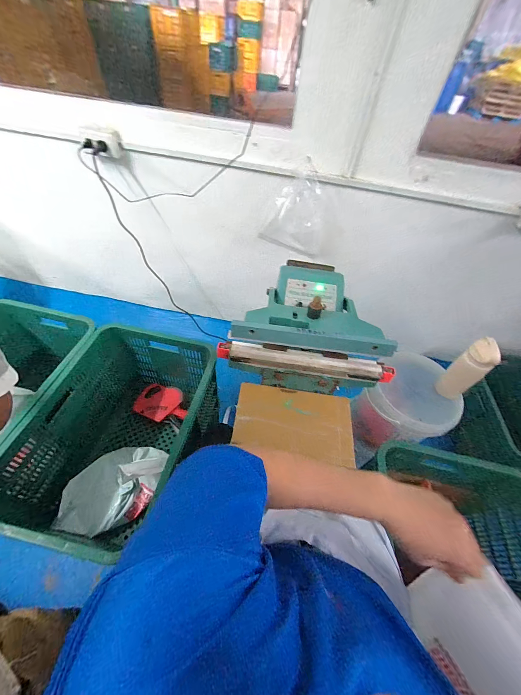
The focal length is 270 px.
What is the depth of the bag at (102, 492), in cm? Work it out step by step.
Edge pixels: (62, 532), (164, 451)
Physical size ~ 35.0 cm
Size in the image = sqrt((164 - 62)**2 + (532 - 451)**2) = 130 px
Distance = focal length * physical size / size in the image = 270 * 35.0 / 130 = 72.7 cm
